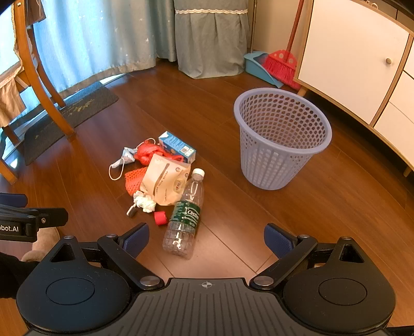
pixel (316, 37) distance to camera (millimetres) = 541
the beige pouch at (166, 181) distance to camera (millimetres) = 523
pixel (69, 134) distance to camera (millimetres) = 749
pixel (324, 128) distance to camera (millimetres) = 459
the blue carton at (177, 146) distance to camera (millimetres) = 611
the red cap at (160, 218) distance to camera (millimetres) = 506
